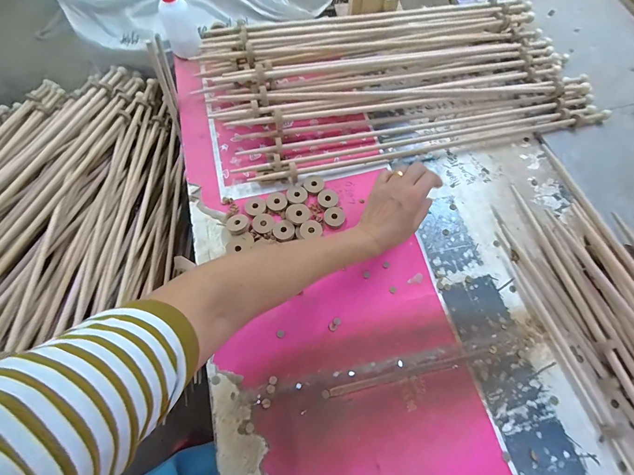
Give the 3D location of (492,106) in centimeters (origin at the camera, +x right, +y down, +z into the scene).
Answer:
(35.3, -26.4, 61.3)

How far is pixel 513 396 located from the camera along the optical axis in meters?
0.41

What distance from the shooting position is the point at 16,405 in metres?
0.15

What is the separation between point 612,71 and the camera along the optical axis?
0.65m

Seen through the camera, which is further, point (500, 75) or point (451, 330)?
point (500, 75)

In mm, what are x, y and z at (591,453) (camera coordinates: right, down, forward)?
(351, 277, 388)

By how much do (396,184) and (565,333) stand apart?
336 mm

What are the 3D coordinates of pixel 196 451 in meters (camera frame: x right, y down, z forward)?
(-0.181, 0.322, 0.458)

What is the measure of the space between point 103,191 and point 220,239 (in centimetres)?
29.8

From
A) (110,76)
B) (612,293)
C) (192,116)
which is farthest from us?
(110,76)

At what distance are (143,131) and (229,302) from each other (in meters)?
0.55

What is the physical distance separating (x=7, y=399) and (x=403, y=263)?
0.44m

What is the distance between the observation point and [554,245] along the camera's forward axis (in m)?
0.50

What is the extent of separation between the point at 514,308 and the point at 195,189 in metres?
0.54

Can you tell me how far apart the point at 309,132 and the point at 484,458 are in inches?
21.92

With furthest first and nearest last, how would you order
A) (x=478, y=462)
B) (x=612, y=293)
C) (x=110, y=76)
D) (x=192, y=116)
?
(x=110, y=76), (x=192, y=116), (x=612, y=293), (x=478, y=462)

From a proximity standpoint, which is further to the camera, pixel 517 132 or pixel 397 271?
pixel 517 132

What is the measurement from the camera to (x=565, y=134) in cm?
58.2

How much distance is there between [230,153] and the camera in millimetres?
550

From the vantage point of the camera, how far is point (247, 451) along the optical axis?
0.38 meters

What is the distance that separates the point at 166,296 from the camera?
255 millimetres

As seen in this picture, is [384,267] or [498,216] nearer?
[384,267]

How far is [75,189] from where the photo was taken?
1.859 feet
